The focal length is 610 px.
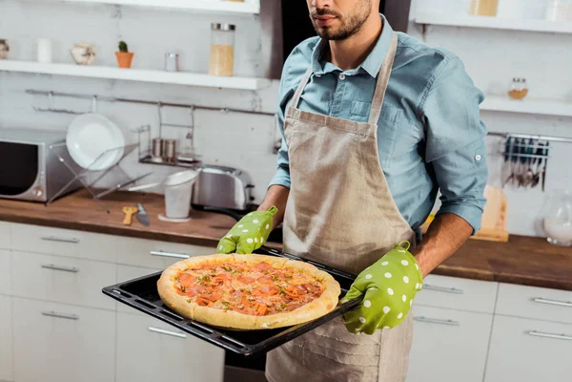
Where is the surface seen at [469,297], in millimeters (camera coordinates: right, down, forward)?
(673, 390, 2246)

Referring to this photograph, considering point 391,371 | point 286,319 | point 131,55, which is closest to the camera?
point 286,319

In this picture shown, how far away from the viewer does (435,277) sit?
226 cm

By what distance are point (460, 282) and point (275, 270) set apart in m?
1.00

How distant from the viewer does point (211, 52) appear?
263 centimetres

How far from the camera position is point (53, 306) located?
8.38 feet

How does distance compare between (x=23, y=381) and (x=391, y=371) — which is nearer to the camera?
(x=391, y=371)

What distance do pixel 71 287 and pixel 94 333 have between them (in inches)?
8.4

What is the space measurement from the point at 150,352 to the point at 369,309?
151 centimetres

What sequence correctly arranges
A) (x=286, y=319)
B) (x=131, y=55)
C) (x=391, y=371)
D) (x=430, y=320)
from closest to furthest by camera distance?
1. (x=286, y=319)
2. (x=391, y=371)
3. (x=430, y=320)
4. (x=131, y=55)

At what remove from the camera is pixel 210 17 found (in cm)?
281

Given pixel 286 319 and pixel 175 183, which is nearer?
pixel 286 319

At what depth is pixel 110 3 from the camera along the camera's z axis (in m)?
2.78

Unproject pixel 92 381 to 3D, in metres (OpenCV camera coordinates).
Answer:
(-0.82, 0.80, 2.59)

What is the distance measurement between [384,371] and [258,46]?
173cm

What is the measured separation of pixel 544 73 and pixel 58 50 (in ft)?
7.40

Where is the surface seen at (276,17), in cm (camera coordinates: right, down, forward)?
(-4, -74, 263)

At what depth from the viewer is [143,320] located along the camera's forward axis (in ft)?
8.12

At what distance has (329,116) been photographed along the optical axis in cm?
152

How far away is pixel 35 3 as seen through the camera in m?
2.96

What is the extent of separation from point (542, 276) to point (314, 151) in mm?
1151

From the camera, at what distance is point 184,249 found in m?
2.41

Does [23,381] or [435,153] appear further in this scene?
[23,381]
